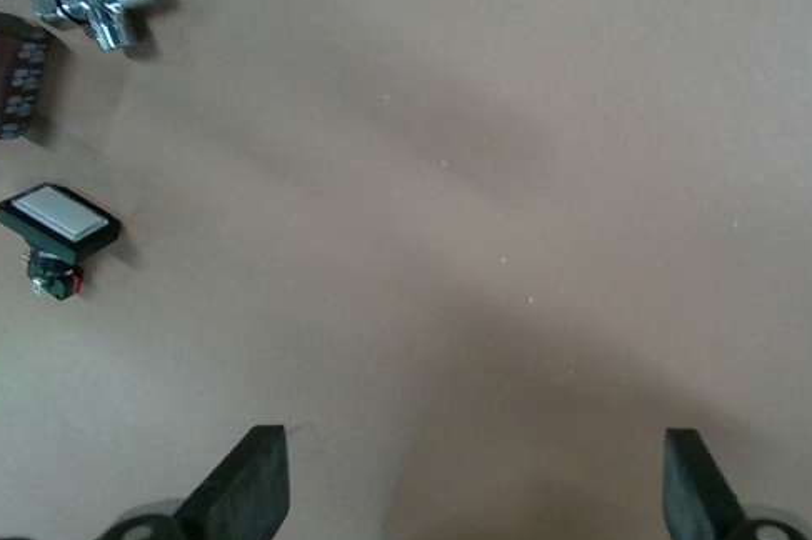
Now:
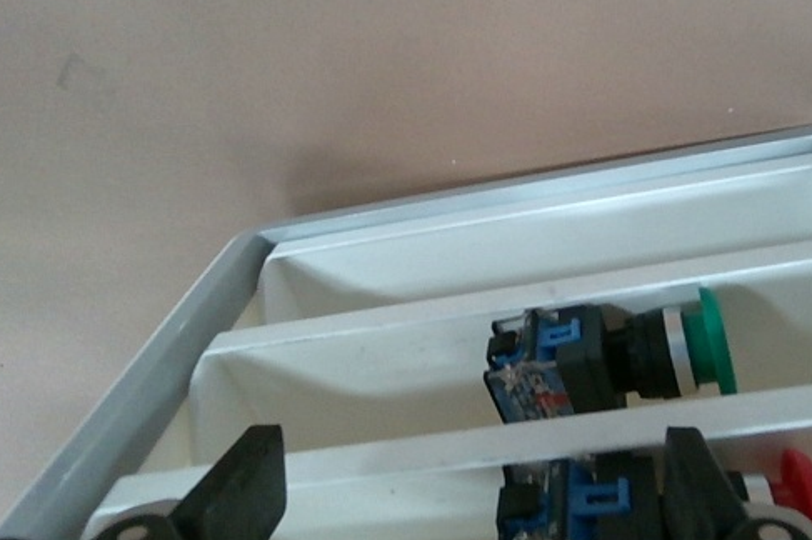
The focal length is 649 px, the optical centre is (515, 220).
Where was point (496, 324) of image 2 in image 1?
out of view
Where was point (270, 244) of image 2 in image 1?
out of view
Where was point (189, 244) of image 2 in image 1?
out of view
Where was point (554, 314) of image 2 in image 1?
out of view
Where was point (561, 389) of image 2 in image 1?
out of view
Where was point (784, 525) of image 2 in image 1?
on the gripper
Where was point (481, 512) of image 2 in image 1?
out of view
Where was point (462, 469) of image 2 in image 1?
out of view
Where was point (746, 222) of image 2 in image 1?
out of view
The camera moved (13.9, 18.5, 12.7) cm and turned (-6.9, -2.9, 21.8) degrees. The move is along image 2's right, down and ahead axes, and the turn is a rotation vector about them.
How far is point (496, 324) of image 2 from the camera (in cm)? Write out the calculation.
Match in image 1: out of view, so can't triangulate
Depth by eye ≈ 22.2 cm
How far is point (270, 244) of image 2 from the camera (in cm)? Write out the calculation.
Match in image 1: out of view, so can't triangulate
Depth by eye ≈ 30.1 cm
